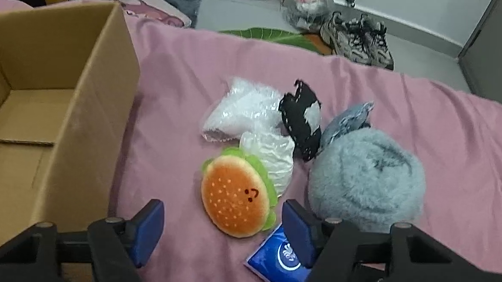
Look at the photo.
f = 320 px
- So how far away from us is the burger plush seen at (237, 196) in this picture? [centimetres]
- That's 20.3 centimetres.
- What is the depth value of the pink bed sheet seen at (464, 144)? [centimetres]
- Maybe 27.9 centimetres.
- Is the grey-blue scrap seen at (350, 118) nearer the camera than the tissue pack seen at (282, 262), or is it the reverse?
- That's the tissue pack.
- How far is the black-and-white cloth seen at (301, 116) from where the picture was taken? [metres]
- Depth: 0.242 metres.
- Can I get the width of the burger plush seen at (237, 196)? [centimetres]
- Around 4.9 centimetres, I'd say.
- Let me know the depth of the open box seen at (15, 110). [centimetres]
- It's roughly 25.9 centimetres from the lens.
